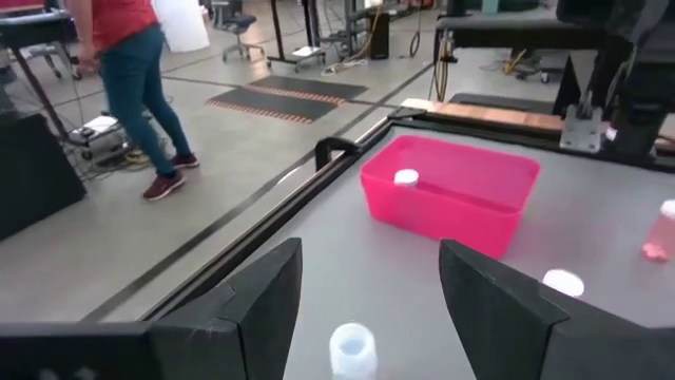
camera to pixel column 57, row 298 distance pls
Spell it out. one hundred forty-nine centimetres
camera to pixel column 188, row 102 distance pls
Spell it out. three hundred fifty centimetres
camera to pixel column 186, row 29 distance pls
Spell it out. four hundred seventy-three centimetres
camera to pixel column 264, row 39 distance pls
Spell it out. four hundred sixty-three centimetres
camera to pixel column 263, row 286 distance pls
Spell it out. seven centimetres
camera to pixel column 13, row 288 distance pls
Spell it out. one hundred fifty-six centimetres
camera to pixel column 512, row 194 distance pls
Spell it out. forty-three centimetres
So how far is pixel column 263, row 286 from pixel column 188, row 102? Spell it out. three hundred eighty-eight centimetres
